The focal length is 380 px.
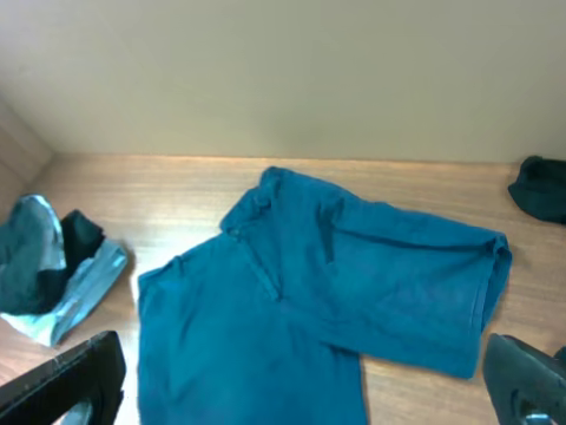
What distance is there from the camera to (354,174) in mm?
714

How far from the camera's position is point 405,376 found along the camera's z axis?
0.48m

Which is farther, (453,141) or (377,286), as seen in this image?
(453,141)

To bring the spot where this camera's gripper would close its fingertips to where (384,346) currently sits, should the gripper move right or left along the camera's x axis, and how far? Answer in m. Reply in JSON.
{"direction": "right", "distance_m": 0.131}

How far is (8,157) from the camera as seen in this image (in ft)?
3.27

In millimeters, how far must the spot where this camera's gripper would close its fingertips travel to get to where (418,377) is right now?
454

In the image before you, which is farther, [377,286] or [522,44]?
[377,286]

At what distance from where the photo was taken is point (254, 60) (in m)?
0.61

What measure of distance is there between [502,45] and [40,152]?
1.09 m

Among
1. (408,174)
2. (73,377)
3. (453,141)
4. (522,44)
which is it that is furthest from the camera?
(408,174)

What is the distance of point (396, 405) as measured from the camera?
1.531 ft

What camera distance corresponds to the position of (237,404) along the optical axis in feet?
1.72

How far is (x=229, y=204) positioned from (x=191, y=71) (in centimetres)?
25.2

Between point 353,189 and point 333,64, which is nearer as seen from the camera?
point 333,64

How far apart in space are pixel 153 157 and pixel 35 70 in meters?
0.28

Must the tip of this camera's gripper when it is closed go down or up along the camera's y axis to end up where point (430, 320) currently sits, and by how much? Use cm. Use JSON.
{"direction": "down", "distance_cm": 11.2}

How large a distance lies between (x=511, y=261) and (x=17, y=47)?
3.107 ft

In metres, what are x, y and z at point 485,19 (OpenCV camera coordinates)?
(0.245, -0.234, 0.441)

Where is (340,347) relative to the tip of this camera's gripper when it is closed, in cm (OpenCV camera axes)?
(7.3, 15.3, 43.1)

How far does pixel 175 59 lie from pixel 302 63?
0.743 feet

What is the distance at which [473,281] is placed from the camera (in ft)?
1.68

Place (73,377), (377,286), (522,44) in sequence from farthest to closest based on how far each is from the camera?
(377,286)
(522,44)
(73,377)

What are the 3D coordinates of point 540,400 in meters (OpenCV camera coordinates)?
(0.051, 0.037, 0.071)

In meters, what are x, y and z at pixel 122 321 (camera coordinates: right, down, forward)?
(-0.274, 0.187, 0.678)

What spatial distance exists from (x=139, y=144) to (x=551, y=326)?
0.88m

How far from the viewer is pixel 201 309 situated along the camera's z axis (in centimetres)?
62.5

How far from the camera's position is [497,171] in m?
0.62
